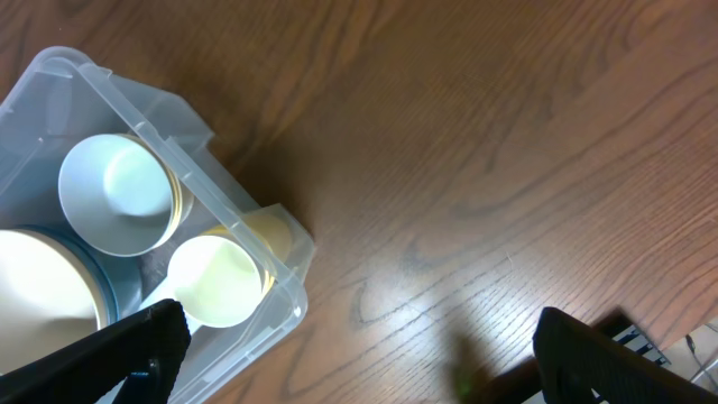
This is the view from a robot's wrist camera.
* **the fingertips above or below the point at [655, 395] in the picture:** above
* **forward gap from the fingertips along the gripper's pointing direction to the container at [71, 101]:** 24.3 cm
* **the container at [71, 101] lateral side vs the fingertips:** left
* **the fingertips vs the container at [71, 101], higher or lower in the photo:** lower
